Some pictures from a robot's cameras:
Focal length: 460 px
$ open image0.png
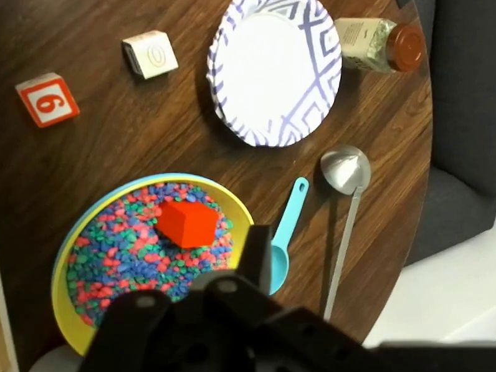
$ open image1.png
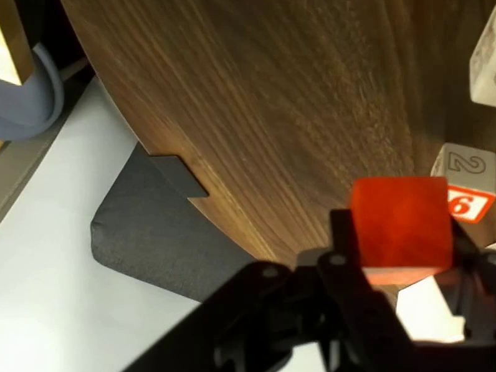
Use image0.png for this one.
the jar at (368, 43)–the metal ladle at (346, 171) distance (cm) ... 14.6
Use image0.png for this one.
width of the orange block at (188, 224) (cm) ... 3.8
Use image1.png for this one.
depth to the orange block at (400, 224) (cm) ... 15.0
